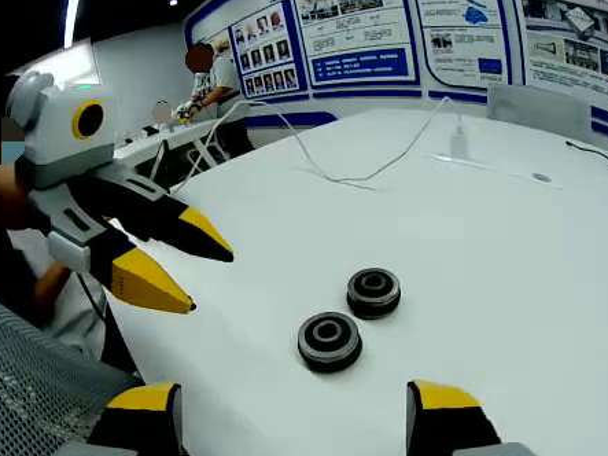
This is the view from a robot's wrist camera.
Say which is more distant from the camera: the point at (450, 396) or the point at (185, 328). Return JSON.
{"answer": "point at (185, 328)"}
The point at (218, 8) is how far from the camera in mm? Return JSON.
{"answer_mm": 2903}
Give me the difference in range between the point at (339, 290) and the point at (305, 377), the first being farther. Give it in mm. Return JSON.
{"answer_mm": 72}
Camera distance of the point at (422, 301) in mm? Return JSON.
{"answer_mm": 219}
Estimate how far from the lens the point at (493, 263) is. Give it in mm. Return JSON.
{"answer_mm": 241}
